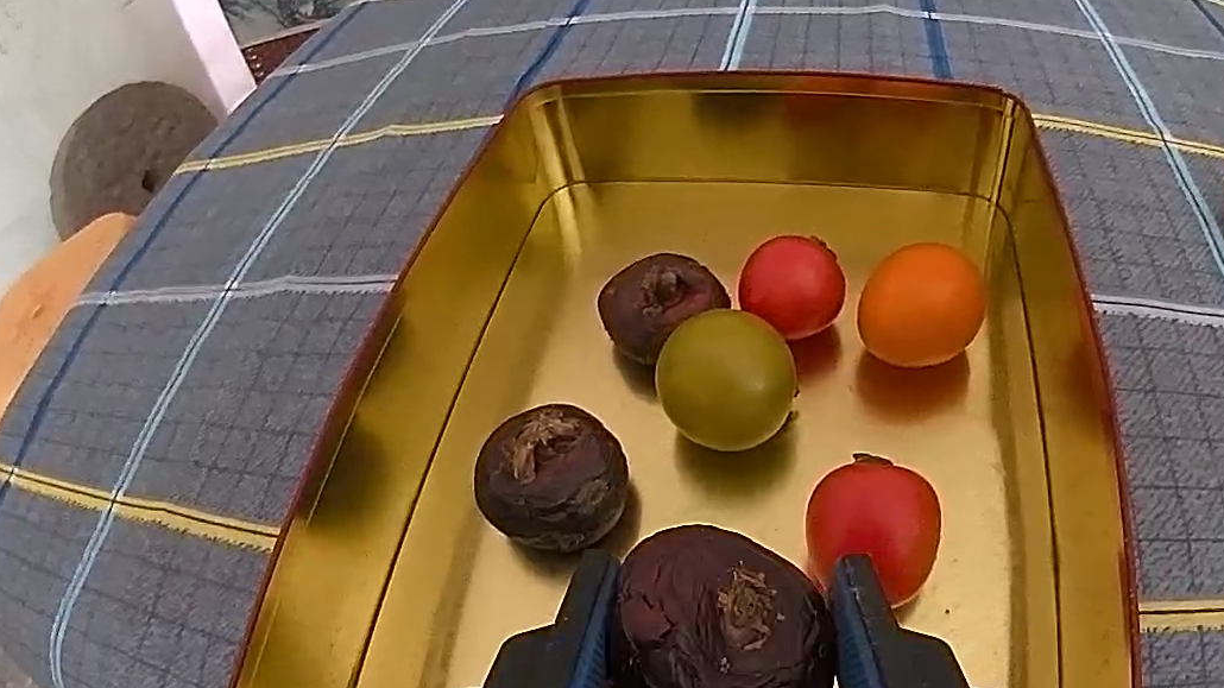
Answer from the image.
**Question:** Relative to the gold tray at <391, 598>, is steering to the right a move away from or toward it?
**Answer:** away from

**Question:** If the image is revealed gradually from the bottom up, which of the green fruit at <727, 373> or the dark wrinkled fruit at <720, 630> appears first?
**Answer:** the dark wrinkled fruit

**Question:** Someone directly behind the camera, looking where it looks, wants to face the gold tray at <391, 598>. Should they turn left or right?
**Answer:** left

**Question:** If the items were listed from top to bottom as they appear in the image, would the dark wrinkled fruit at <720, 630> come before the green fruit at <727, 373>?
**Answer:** no

